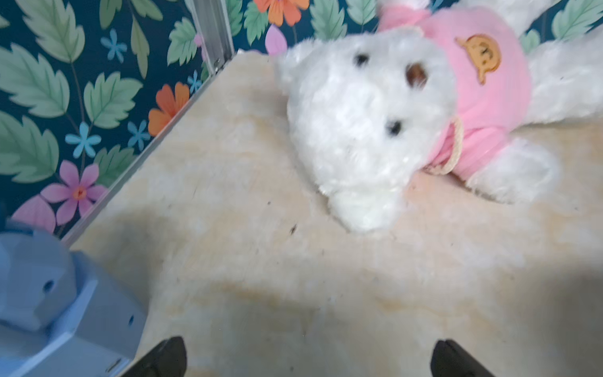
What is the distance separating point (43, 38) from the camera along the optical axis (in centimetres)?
24.1

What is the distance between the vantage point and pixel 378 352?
0.505 ft

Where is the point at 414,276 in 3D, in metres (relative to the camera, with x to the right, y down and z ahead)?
(0.080, 0.058, 0.182)

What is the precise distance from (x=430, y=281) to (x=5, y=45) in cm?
35.6

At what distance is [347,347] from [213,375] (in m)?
0.08

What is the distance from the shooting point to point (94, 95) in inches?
11.07

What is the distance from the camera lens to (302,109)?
0.616ft

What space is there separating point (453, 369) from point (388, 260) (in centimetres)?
11.0

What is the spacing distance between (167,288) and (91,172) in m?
0.17

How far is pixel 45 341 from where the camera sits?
4.46 inches

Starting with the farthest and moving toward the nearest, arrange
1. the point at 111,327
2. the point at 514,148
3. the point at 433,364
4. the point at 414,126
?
the point at 514,148 → the point at 414,126 → the point at 111,327 → the point at 433,364

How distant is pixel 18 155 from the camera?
228mm

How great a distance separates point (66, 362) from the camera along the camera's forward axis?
122 millimetres

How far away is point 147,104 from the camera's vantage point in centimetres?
33.5

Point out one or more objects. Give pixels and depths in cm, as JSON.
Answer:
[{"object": "white teddy bear", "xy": [363, 127], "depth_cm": 17.3}]

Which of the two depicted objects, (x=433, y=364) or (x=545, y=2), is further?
(x=545, y=2)

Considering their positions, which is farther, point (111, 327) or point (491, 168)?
point (491, 168)

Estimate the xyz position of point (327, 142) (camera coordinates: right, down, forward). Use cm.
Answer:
(1.8, -2.9, 18.2)
